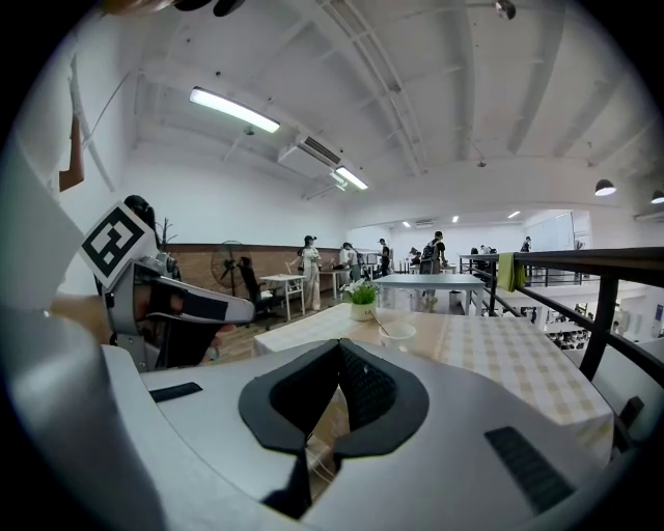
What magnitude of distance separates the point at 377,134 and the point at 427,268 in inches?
101.25

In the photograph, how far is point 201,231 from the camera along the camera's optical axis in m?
2.115

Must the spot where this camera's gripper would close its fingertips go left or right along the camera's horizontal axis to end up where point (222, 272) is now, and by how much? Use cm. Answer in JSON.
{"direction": "left", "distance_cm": 171.6}

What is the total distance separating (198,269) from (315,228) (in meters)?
2.808

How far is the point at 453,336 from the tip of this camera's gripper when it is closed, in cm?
52.6

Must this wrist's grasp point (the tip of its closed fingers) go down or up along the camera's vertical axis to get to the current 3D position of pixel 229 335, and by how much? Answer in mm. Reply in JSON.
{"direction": "down", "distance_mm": 956}

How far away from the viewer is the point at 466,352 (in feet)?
1.046

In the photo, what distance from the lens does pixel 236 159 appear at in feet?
7.837

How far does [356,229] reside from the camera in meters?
4.843

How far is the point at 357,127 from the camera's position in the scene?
6.946 ft

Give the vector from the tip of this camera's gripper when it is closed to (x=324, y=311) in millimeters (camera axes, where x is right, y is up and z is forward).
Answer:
(-49, -186, 691)

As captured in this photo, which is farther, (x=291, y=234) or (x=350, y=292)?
(x=291, y=234)

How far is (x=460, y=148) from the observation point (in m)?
2.175

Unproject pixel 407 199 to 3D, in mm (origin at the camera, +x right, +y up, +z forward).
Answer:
(1839, 1692, 3601)

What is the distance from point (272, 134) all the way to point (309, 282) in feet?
9.133

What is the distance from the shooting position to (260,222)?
115.69 inches

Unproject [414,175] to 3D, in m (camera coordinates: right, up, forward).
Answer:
(1.990, 2.262, 3.352)

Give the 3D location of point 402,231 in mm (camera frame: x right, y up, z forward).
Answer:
(2136, 1092, 4695)

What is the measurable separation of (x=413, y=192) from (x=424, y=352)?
410.7 centimetres

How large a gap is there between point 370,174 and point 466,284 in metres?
3.433

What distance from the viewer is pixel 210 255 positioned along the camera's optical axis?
2.263 meters

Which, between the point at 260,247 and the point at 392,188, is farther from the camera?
the point at 392,188

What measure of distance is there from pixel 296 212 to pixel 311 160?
144.9 cm

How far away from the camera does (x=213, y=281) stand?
90.46 inches

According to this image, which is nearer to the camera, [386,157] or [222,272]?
[222,272]

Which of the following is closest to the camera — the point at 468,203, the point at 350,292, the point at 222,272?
the point at 350,292

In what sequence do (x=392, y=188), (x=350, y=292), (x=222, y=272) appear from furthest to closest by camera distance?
1. (x=392, y=188)
2. (x=222, y=272)
3. (x=350, y=292)
